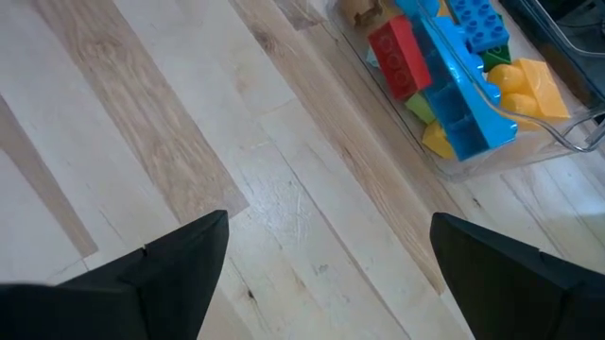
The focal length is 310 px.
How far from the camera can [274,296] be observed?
0.205m

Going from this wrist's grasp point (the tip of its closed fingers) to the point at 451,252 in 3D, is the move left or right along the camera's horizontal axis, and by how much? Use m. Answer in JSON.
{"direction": "right", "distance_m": 0.035}

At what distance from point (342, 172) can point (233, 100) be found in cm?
10.5

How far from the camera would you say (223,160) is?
0.734 feet

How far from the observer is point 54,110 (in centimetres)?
19.4

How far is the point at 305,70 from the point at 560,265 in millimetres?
246

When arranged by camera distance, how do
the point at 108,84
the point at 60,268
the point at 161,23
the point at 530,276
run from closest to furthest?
the point at 530,276
the point at 60,268
the point at 108,84
the point at 161,23

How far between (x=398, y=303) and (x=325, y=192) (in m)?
0.102

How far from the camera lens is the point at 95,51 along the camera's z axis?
21.7 cm

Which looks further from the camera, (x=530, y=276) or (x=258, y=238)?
(x=258, y=238)

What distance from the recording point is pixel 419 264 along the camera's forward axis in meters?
0.253

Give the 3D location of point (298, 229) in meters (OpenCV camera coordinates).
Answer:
(-0.003, 0.043, 0.226)

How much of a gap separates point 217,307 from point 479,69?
0.300 meters

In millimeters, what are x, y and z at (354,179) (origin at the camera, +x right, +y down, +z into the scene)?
(44, 7, 258)

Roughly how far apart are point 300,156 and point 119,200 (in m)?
0.129

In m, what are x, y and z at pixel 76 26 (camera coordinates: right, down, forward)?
(-0.161, -0.103, 0.217)

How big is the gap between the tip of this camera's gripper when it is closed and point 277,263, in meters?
0.116

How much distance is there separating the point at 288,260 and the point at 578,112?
473 millimetres

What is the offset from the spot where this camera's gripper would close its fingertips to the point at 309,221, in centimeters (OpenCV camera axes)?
(-0.5, 1.9, 12.3)

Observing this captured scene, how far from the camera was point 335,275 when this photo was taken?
8.84 inches

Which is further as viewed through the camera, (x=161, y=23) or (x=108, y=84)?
(x=161, y=23)

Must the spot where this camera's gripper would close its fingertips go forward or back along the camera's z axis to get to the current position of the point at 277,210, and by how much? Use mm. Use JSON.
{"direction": "forward", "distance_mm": 116}

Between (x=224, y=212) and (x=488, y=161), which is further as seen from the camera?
(x=488, y=161)

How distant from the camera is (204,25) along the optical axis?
256mm

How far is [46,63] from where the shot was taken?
0.202 meters

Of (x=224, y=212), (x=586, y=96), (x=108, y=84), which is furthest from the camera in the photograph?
(x=586, y=96)

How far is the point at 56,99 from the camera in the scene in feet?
0.646
